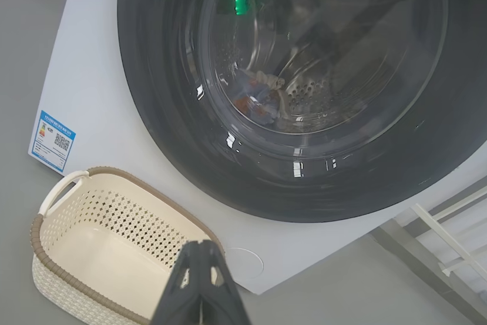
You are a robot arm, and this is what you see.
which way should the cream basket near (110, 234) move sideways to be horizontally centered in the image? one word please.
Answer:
Right.
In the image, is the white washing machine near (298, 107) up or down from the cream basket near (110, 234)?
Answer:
Up.
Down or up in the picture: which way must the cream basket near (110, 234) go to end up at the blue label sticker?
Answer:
Up.
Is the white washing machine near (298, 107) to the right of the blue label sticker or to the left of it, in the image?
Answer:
Right.
